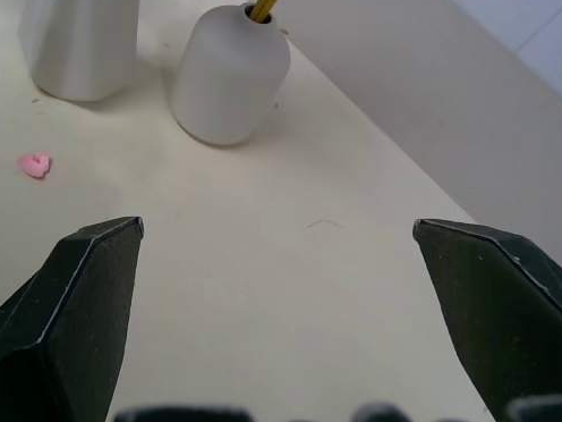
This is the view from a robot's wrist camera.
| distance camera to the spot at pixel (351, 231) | 37 cm |
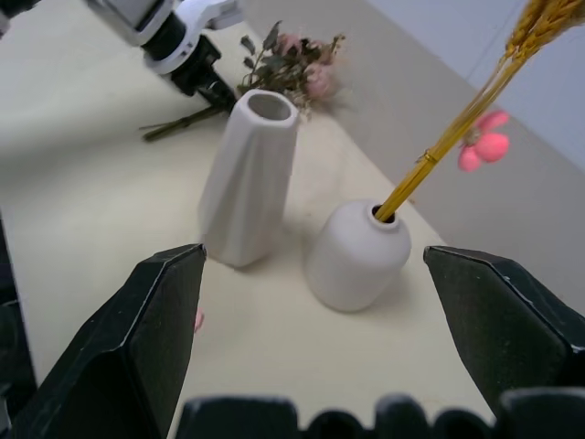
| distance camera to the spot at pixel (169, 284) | 7 cm |
